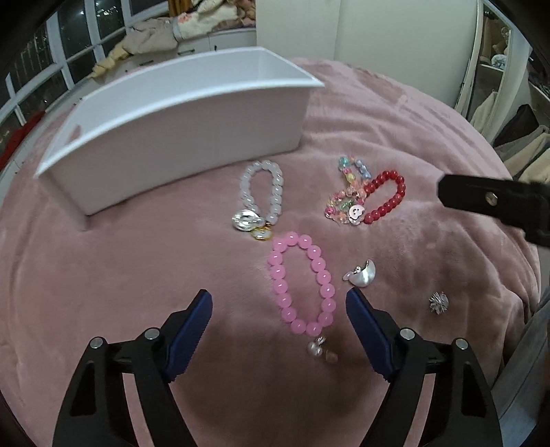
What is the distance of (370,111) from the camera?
25.7 cm

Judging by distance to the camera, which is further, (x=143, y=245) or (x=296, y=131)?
(x=296, y=131)

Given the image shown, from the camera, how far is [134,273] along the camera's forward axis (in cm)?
15.3

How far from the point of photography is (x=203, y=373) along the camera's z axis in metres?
0.122

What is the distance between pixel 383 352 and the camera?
0.062 meters

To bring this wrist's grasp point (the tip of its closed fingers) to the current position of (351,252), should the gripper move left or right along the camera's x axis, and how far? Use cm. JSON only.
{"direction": "right", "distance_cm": 6.3}

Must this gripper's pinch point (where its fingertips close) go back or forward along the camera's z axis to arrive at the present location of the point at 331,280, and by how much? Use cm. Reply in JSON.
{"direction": "forward", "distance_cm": 3.1}

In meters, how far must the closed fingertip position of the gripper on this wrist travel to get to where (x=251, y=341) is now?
0.045

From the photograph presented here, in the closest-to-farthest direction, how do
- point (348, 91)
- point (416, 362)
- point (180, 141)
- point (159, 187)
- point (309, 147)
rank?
point (416, 362)
point (180, 141)
point (159, 187)
point (309, 147)
point (348, 91)

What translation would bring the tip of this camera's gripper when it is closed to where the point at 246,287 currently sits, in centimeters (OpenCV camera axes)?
(-2.3, 0.4, 2.7)

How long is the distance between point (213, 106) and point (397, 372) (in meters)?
0.202

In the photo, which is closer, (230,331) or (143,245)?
(230,331)

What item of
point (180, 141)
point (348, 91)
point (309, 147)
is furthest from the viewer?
point (348, 91)

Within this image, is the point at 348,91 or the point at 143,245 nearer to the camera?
the point at 143,245

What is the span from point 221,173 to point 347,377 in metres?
0.223

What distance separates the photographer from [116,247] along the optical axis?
0.164m

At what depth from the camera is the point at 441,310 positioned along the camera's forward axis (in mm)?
137

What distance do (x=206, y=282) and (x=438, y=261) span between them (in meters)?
0.212

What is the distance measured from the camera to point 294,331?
143mm

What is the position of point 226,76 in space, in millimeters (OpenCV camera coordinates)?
(-77, -241, 244)

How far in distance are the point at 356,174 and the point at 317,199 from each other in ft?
0.197

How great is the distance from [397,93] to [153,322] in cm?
53.9

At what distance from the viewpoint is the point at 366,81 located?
329mm

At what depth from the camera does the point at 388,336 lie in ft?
0.219

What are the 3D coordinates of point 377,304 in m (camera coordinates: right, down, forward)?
(0.080, 0.054, 0.149)

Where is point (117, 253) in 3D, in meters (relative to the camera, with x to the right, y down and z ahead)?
(-0.154, 0.016, 0.161)

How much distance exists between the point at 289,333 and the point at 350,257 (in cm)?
7.9
